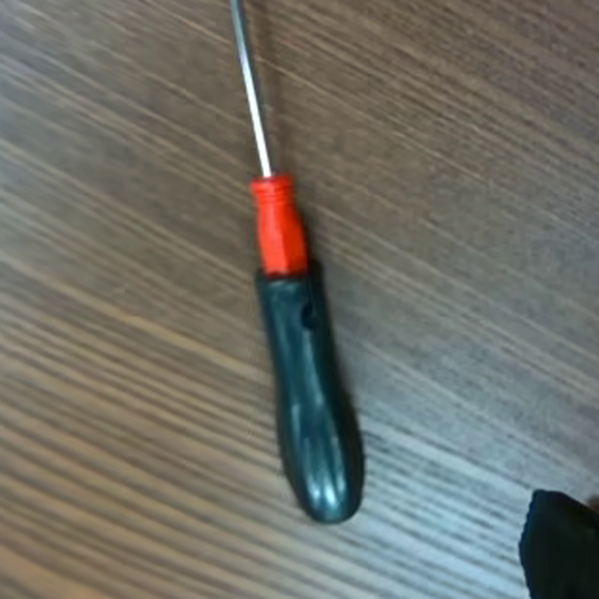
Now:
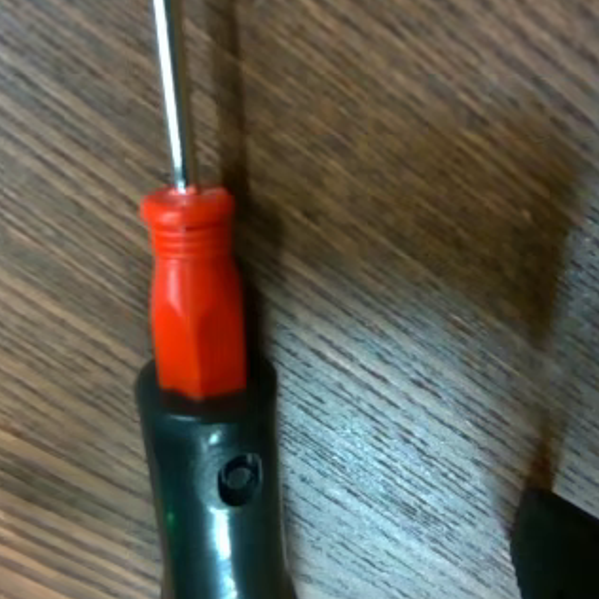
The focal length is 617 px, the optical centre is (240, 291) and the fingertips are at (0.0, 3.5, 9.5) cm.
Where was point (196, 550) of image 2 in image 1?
[292, 357]
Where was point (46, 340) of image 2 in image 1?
[199, 273]
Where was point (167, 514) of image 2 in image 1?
[274, 339]
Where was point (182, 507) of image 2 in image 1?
[282, 330]
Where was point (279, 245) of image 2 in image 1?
[318, 202]
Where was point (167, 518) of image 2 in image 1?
[274, 341]
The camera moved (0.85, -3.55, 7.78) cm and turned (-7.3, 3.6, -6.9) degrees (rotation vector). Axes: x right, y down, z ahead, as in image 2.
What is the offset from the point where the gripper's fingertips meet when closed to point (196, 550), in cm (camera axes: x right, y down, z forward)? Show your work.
In image 1: (292, 357)
Lens distortion: small
Corrected for the turn = (292, 357) rotated by (7.3, -3.6, 6.9) degrees = (249, 282)
Parallax in y = 282 - 550 = -268 px
Pixels from centre = 282 - 291 = -9 px
Depth = (focal length × move down - pixels from centre × move ahead) / parallax = (617 × (-3.55) - (-9) × 7.78) / (-268) = (-2190.35 - (-70.02)) / (-268) = -2120.33 / (-268) = 7.9 cm
Right of the camera = (x - centre x) × depth / focal length = (196 - 240) × 7.9 / 617 = -0.6 cm
Down from the camera = (y - centre y) × depth / focal length = (550 - 291) × 7.9 / 617 = 3.3 cm
Offset = (right, down, depth) - fingertips = (-0.6, 3.3, 7.9) - (0.0, 3.5, 9.5) = (-0.6, -0.2, -1.6) cm
Between the fingers? yes
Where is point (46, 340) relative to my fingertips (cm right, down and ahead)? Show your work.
In image 1: (199, 273)
Lens distortion: small
Corrected for the turn = (199, 273) rotated by (7.3, -3.6, 6.9) degrees = (166, 186)
Parallax in y = 186 - 340 = -154 px
Pixels from centre = 186 - 291 = -105 px
Depth = (focal length × move down - pixels from centre × move ahead) / parallax = (617 × (-3.55) - (-105) × 7.78) / (-154) = (-2190.35 - (-816.9)) / (-154) = -1373.45 / (-154) = 8.9 cm
Right of the camera = (x - centre x) × depth / focal length = (46 - 240) × 8.9 / 617 = -2.8 cm
Down from the camera = (y - centre y) × depth / focal length = (340 - 291) × 8.9 / 617 = 0.7 cm
Offset = (right, down, depth) - fingertips = (-2.8, 0.7, 8.9) - (0.0, 3.5, 9.5) = (-2.8, -2.8, -0.6) cm
Between the fingers? no
